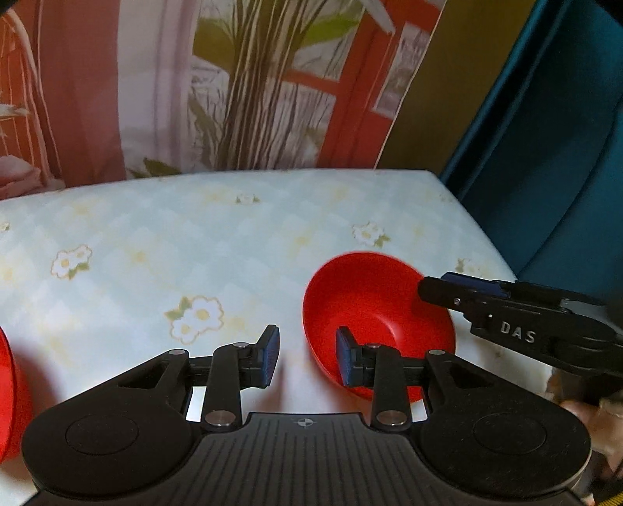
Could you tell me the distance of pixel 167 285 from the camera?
0.210 meters

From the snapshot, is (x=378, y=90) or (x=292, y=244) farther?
(x=378, y=90)

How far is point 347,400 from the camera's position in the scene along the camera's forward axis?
0.188 meters

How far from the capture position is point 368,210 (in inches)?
13.20

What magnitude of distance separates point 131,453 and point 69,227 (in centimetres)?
27.3

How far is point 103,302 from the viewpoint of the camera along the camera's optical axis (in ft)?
0.604

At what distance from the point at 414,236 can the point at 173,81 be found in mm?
335

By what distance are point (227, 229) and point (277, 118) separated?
0.172 m

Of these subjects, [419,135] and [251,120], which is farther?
[419,135]

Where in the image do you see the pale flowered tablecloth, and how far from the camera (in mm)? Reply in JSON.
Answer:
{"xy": [195, 234], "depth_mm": 250}

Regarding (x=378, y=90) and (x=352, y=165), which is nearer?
(x=378, y=90)

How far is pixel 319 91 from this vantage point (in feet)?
1.047

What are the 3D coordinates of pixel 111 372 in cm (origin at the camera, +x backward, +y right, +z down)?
(-15.5, -13.2, 7.6)

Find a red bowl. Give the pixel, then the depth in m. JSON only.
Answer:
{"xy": [374, 311], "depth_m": 0.224}

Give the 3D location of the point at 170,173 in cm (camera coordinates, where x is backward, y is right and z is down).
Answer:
(-36.0, -18.8, -12.1)

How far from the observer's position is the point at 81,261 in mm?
198

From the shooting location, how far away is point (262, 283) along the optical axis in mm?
234

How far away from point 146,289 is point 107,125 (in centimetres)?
23.5

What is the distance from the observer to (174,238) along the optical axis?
241 millimetres
